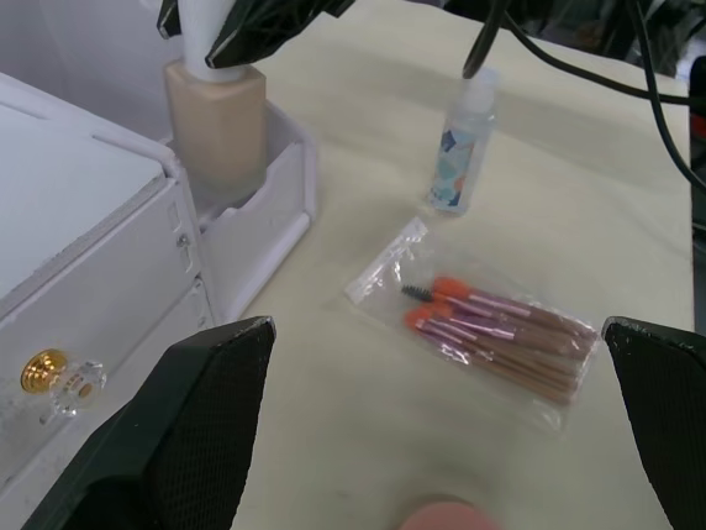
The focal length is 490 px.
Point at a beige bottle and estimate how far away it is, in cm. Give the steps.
Pixel: (217, 105)
Edge pixels: (169, 104), (264, 102)
Size in pixels = sqrt((264 - 169)^2 + (104 - 102)^2) = 95 px
Physical size ≈ 4.4 cm
Distance from the camera = focal length * physical size / size in pixels = 490 * 4.4 / 95 = 22.7 cm
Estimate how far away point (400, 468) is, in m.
0.242
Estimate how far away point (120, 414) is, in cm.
6.2
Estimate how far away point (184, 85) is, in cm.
21.6
